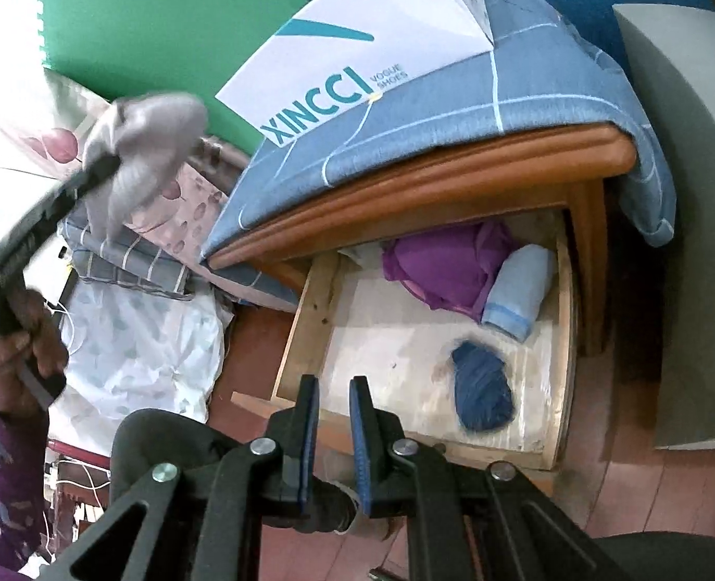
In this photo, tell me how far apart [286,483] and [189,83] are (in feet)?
2.882

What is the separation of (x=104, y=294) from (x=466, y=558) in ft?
4.377

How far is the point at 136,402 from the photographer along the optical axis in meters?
1.017

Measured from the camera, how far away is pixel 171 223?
758 millimetres

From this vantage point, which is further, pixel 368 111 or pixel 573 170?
pixel 368 111

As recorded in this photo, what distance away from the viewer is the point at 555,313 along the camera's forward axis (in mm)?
291

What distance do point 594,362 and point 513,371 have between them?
0.279 m

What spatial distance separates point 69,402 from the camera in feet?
3.250

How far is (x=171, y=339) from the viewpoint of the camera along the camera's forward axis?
110.8cm

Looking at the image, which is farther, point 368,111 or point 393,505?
point 368,111

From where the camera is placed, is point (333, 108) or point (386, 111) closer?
point (386, 111)

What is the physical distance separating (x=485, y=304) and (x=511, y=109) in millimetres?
222

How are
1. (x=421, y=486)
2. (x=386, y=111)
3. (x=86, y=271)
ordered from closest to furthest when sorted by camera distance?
(x=421, y=486) < (x=386, y=111) < (x=86, y=271)

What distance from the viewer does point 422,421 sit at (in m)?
0.341

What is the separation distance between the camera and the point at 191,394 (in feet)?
3.700

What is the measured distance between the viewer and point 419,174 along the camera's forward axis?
7.18 inches

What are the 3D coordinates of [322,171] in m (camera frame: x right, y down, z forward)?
(-0.024, -0.087, 0.220)

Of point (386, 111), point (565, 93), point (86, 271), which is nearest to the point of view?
point (565, 93)

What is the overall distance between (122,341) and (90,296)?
0.221 m

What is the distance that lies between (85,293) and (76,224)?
0.267 metres

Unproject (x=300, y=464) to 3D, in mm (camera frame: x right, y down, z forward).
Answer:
(-13, 43, 70)

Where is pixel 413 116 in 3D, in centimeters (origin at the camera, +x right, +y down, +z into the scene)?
(4.1, -12.3, 20.2)

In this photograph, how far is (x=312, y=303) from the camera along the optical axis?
0.482 metres
